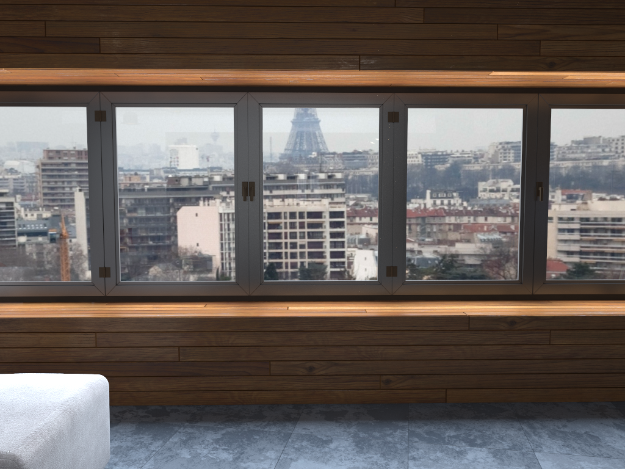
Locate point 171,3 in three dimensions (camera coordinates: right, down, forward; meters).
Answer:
(-0.79, -1.29, 3.05)

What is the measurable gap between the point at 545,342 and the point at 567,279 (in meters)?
0.66

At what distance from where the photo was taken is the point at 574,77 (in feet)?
10.8

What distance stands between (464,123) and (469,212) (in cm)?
60

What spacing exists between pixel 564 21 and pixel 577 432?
2.28 meters

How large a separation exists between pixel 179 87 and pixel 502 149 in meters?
2.17

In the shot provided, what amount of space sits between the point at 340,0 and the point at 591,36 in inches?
57.3

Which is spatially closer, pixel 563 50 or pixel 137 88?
pixel 563 50

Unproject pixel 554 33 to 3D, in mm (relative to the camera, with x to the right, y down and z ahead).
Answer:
(1390, -1149, 3109)

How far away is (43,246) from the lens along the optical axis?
142 inches

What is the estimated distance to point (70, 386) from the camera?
7.41 feet

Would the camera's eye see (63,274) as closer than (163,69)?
No

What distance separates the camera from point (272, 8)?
121 inches

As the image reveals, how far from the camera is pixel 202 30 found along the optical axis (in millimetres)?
3064

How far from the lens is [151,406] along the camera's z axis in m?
3.20

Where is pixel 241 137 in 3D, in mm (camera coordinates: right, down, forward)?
(-468, -633, 3559)

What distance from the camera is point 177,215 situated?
3.61 meters

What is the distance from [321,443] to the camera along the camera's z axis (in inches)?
107

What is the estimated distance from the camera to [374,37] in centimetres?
309

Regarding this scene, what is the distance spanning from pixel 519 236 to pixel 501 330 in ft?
2.47
